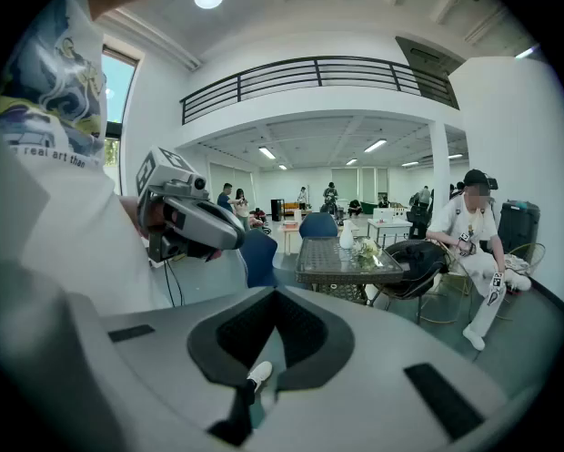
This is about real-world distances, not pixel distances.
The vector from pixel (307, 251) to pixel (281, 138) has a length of 3.54 m.
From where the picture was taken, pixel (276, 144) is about 3.84 m away.
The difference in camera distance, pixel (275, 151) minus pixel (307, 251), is 3.45 m.
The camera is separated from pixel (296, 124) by 2.67 m.
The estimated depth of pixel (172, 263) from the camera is 2.30 m.
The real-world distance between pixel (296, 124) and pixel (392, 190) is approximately 5.26 m.
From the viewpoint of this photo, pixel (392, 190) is 5.07 m away.
